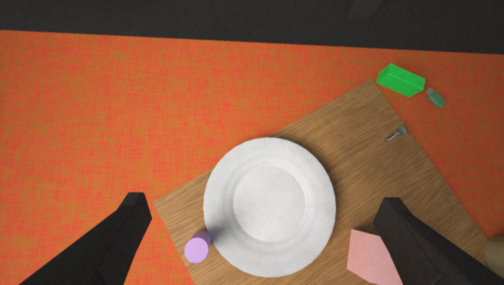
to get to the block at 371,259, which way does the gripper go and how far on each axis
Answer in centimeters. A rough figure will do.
13 cm to the right; 17 cm down; 8 cm forward

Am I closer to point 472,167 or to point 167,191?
point 167,191

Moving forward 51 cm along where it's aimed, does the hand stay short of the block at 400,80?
no

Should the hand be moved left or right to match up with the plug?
right

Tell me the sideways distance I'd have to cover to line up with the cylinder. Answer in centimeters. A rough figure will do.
6 cm to the left

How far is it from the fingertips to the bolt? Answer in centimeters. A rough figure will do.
33 cm

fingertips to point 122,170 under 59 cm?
yes

